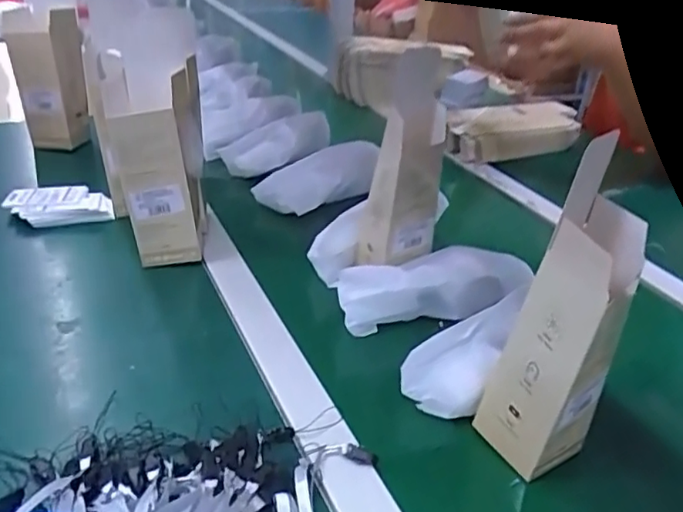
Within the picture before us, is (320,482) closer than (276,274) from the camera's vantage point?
Yes

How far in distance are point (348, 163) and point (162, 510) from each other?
0.610 meters

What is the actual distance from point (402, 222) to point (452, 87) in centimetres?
88.3

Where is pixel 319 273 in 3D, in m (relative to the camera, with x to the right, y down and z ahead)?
(-0.024, 0.019, 0.673)

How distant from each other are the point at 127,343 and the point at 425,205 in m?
0.317

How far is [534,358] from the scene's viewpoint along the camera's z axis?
16.59 inches

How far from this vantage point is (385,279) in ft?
1.910

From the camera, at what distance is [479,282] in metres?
0.618

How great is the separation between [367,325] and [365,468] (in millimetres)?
173

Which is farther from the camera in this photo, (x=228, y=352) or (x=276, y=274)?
(x=276, y=274)

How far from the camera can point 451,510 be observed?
52.8 cm

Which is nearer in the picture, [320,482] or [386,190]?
[320,482]

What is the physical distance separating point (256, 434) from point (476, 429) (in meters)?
0.175

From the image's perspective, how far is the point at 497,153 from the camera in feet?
3.502

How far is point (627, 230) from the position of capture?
1.325 feet

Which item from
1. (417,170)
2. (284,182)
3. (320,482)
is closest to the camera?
(320,482)

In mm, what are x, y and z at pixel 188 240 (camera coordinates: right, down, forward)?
(-168, -17, 671)

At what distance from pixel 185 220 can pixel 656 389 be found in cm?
104.2

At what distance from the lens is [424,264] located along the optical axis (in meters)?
0.613

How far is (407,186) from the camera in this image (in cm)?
60.2

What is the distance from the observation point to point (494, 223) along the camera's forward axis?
3.656 ft

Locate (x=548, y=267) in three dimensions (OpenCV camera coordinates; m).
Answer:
(0.137, 0.007, 0.406)

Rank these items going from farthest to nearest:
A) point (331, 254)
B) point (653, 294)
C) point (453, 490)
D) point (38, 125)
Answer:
point (653, 294) > point (38, 125) > point (331, 254) > point (453, 490)
